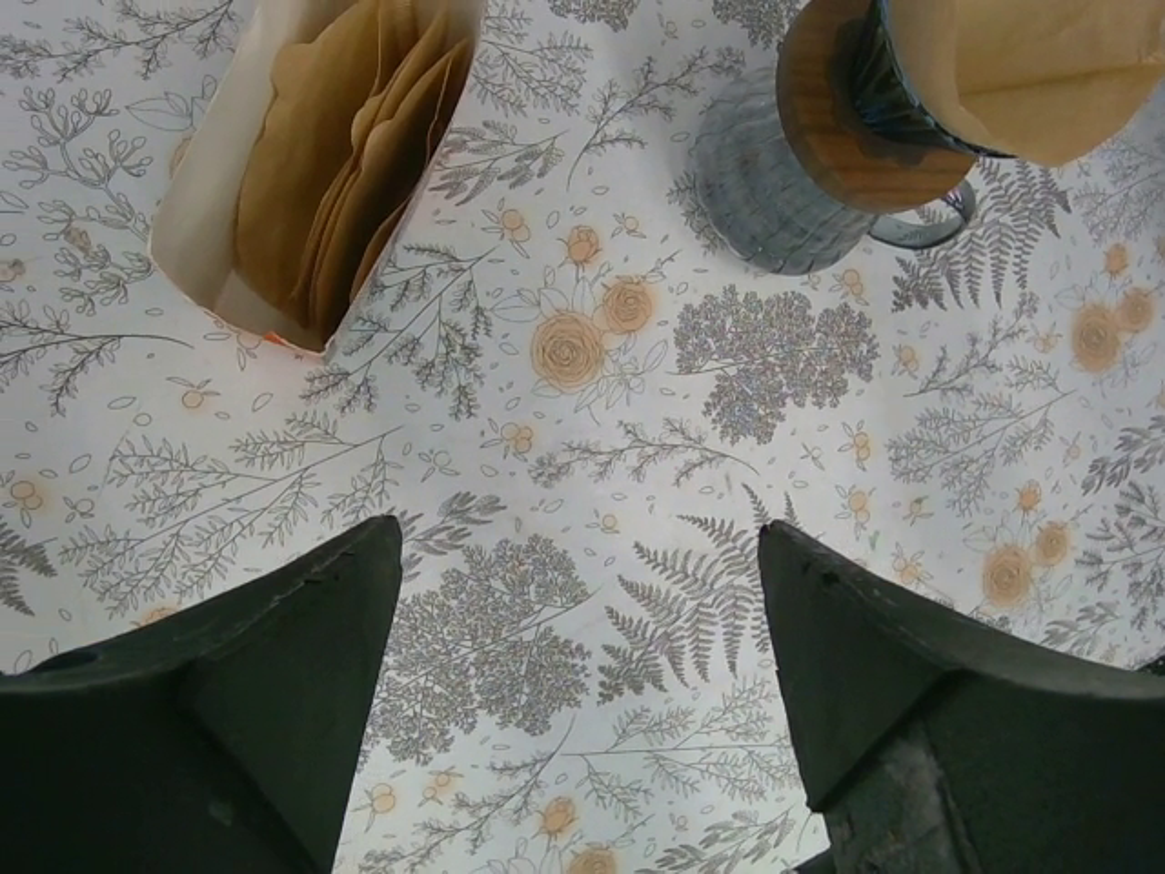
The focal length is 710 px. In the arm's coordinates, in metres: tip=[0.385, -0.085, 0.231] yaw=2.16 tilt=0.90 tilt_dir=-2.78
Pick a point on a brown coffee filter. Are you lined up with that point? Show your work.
Brown coffee filter: pixel (324, 77)
Going straight down, the gripper lands at: (459, 482)
Gap right in the picture ≈ -0.061 m
Gap up in the picture ≈ 0.146 m
Picture right, in the arm's axes = (cos(yaw), sin(yaw)) = (cos(2.16), sin(2.16)) = (-0.556, 0.831)
Picture up, in the arm's axes = (-sin(yaw), cos(yaw)) = (-0.831, -0.556)
Move = gap right × picture right + gap up × picture up = -0.061 × (-0.556, 0.831) + 0.146 × (-0.831, -0.556) = (-0.087, -0.132) m
Target = tip + move = (0.385, -0.085) + (-0.087, -0.132) = (0.298, -0.217) m
Distance to move = √((-0.087)² + (-0.132)²) = 0.158 m
Lined up (within 0.02 m)? 0.158 ≥ 0.02, so no
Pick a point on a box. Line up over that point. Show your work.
Box: pixel (192, 237)
Going straight down, the gripper lands at: (459, 482)
Gap right in the picture ≈ -0.103 m
Gap up in the picture ≈ 0.088 m
Picture right, in the arm's axes = (cos(yaw), sin(yaw)) = (cos(2.16), sin(2.16)) = (-0.556, 0.831)
Picture up, in the arm's axes = (-sin(yaw), cos(yaw)) = (-0.831, -0.556)
Move = gap right × picture right + gap up × picture up = -0.103 × (-0.556, 0.831) + 0.088 × (-0.831, -0.556) = (-0.016, -0.135) m
Target = tip + move = (0.385, -0.085) + (-0.016, -0.135) = (0.369, -0.220) m
Distance to move = √((-0.016)² + (-0.135)²) = 0.136 m
Already lined up (within 0.02 m)? 0.136 ≥ 0.02, so no
